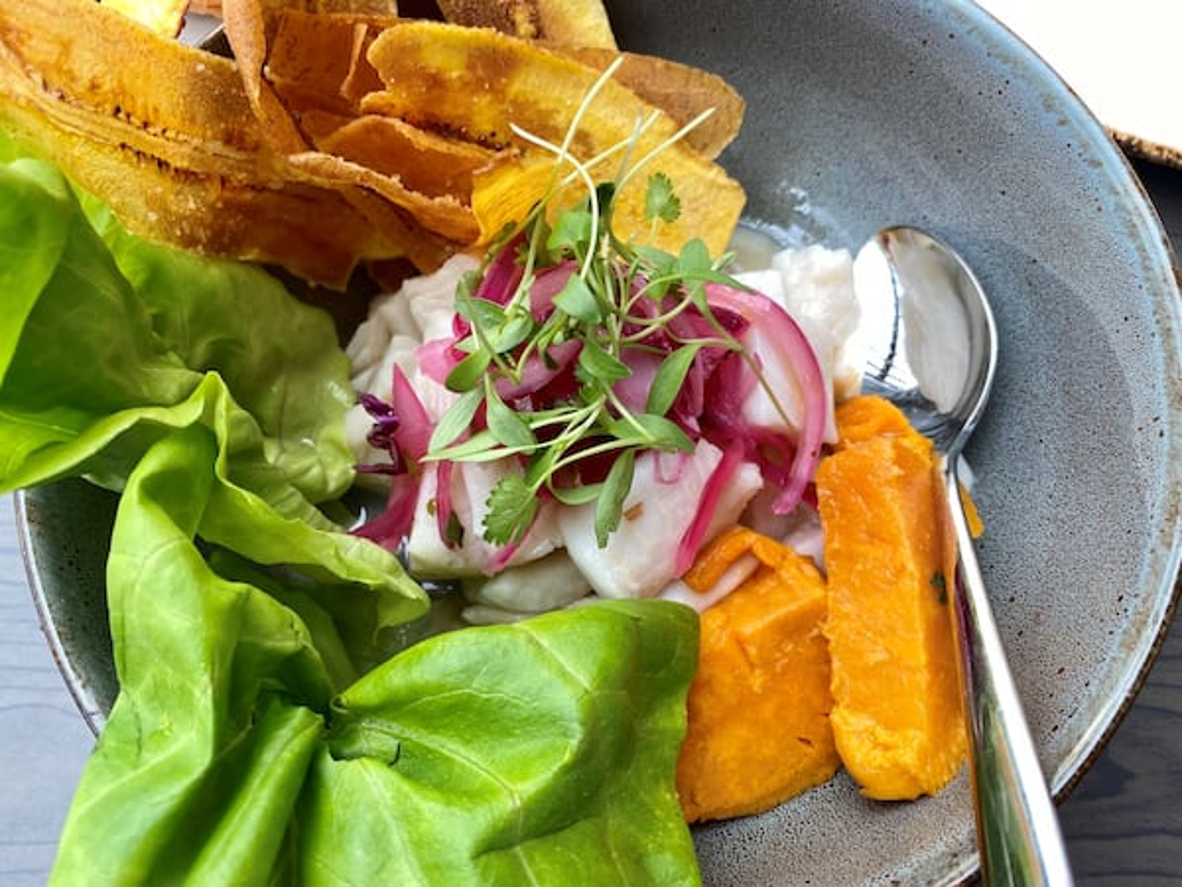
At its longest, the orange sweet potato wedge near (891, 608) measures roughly nine centimetres.
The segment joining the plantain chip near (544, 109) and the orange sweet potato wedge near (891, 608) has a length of fourteen centimetres.
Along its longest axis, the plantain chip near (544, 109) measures nine centimetres.
